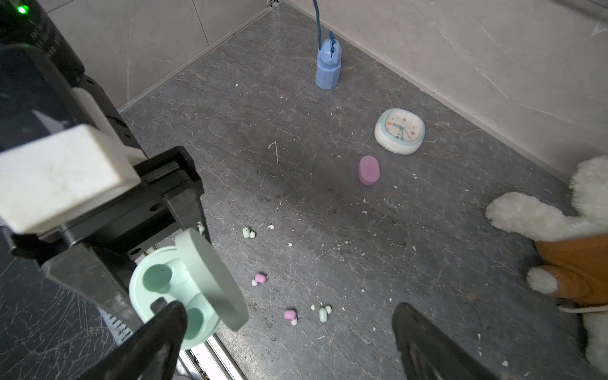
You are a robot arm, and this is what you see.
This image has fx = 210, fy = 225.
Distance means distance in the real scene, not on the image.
What distance is there between the spot at pixel (126,33) and the spot at pixel (242,35)? Answer in a sentence.
The segment joining the spot at pixel (126,33) and the spot at pixel (242,35) has a length of 295 millimeters.
What distance is there between the spot at pixel (371,279) and the spot at pixel (358,166)? Answer in a sentence.
The segment joining the spot at pixel (371,279) and the spot at pixel (358,166) has a length of 224 millimeters.
What distance is there between the spot at pixel (482,326) and the spot at pixel (441,194)? Answer in a sentence.
The segment joining the spot at pixel (482,326) and the spot at pixel (441,194) has a length of 232 millimeters.
Determine whether the spot at pixel (441,194) or the spot at pixel (482,326) is closer to the camera. Answer in a sentence.
Comparing how far the spot at pixel (441,194) and the spot at pixel (482,326) are from the camera, the nearer is the spot at pixel (482,326).
Can you tell how far the spot at pixel (371,279) is from the camera? Answer in a sentence.
The spot at pixel (371,279) appears at a camera distance of 403 millimeters.
What depth would a depth sensor at the camera report for the spot at pixel (358,166)? Answer in a sentence.
The z-distance from the camera to the spot at pixel (358,166) is 485 millimeters.
